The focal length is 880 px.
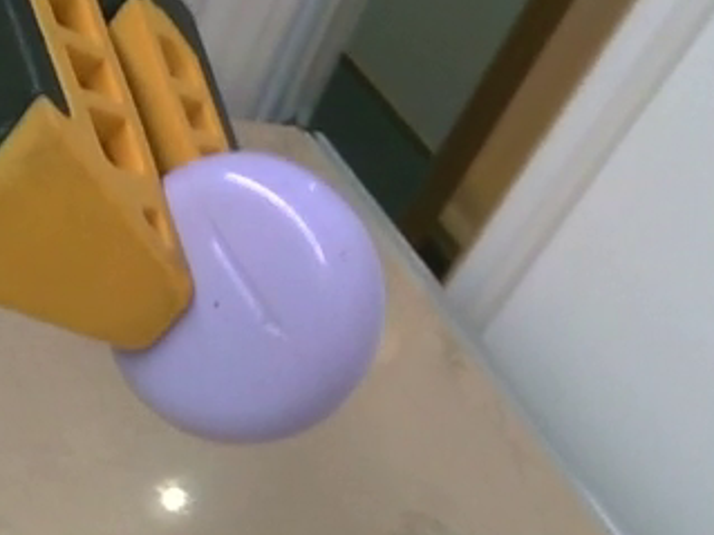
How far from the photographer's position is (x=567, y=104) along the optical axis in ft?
2.562

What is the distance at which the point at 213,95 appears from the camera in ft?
0.601

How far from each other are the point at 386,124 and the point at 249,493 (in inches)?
111.35

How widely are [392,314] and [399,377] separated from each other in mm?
75

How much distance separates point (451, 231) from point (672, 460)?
0.304 meters

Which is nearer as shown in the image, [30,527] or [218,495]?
[30,527]

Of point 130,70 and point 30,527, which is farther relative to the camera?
point 30,527

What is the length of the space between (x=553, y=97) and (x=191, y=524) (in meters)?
0.505

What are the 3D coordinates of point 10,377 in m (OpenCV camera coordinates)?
(-0.197, 0.062, 0.481)

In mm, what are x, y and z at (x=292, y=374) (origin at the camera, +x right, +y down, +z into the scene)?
(-11, 18, 142)

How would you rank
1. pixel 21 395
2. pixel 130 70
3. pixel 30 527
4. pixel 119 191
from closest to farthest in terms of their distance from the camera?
1. pixel 119 191
2. pixel 130 70
3. pixel 30 527
4. pixel 21 395

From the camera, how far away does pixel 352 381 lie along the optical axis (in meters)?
0.147

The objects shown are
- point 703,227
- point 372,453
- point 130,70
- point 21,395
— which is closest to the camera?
point 130,70

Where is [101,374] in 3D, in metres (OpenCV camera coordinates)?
(-0.153, 0.065, 0.515)

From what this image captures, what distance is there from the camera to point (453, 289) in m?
0.880

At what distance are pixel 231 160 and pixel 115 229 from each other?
2.4 centimetres

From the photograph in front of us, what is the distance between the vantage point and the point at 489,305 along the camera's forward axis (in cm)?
84.3

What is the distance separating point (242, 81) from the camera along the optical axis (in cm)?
91.1

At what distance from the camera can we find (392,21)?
3254 millimetres

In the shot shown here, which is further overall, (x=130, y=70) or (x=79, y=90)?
(x=130, y=70)

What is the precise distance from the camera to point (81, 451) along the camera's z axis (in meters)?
0.464

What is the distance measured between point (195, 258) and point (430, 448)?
0.484 meters

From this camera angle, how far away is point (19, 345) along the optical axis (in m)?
0.503
